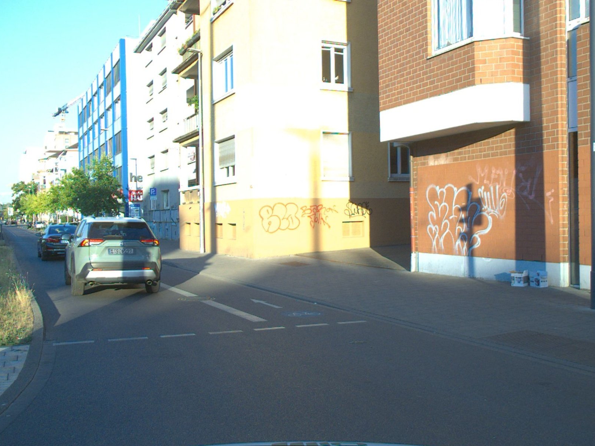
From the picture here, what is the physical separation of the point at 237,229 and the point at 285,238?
217 centimetres

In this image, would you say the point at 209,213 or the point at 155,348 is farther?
the point at 209,213

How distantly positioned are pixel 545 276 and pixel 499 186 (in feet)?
7.37

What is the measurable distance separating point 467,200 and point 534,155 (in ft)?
7.32

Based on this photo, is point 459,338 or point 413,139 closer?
point 459,338

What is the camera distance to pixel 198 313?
1017cm

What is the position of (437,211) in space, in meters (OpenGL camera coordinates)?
(3.56, 0.27, -15.30)

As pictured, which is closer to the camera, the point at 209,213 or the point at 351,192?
the point at 351,192

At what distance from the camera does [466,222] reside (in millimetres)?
14338

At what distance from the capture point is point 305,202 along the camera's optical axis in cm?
2280

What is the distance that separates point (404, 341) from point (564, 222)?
19.8ft

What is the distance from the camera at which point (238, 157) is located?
23.5 metres

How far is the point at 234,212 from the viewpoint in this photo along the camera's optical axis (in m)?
23.8

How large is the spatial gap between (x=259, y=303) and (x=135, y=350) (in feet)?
14.5

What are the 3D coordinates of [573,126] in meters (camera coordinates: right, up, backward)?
(5.44, 1.81, -11.93)

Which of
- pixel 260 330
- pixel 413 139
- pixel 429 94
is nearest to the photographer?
pixel 260 330

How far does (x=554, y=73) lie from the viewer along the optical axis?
12036 mm

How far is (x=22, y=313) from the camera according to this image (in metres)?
9.64

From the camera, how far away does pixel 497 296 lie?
36.1 feet

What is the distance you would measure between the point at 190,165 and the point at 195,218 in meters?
10.4

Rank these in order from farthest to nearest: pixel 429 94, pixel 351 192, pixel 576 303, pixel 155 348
pixel 351 192
pixel 429 94
pixel 576 303
pixel 155 348

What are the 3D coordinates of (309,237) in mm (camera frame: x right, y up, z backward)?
(444, -515, -22891)

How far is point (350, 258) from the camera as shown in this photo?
1967cm
